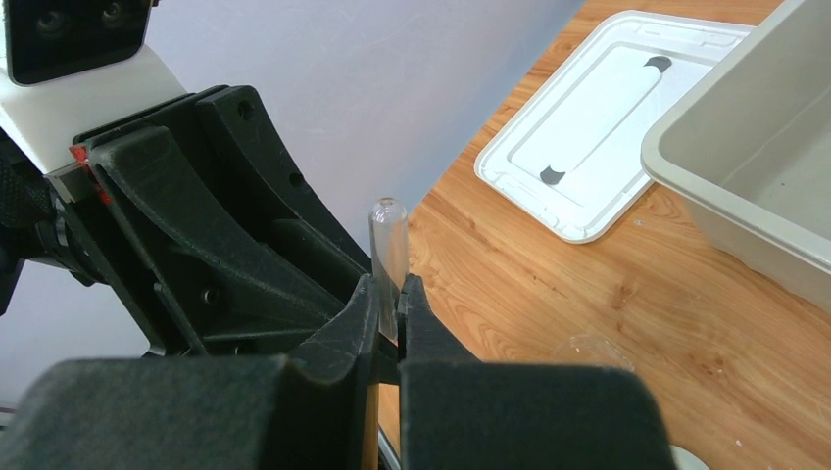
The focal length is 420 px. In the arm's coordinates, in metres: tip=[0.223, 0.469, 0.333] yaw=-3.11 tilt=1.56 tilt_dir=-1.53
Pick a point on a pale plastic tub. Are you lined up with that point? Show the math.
Pale plastic tub: pixel (737, 147)
Spot straight below the gripper: (623, 451)
Error right in the image ~ 0.166 m
Error up in the image ~ 0.189 m
Image right, in the arm's axes = (cos(yaw), sin(yaw)) = (cos(-3.11), sin(-3.11)) = (-1.000, -0.032)
Image up, in the arm's axes = (-sin(yaw), cos(yaw)) = (0.032, -1.000)
Move = error right * image right + error up * image up = 0.166 * (-1.000, -0.032) + 0.189 * (0.032, -1.000) = (-0.160, -0.194) m
Target = tip + move = (0.223, 0.469) + (-0.160, -0.194) = (0.063, 0.275) m
Length of the move = sqrt((-0.160)**2 + (-0.194)**2) = 0.251 m
Lined up (within 0.02 m)? 0.251 >= 0.02, so no
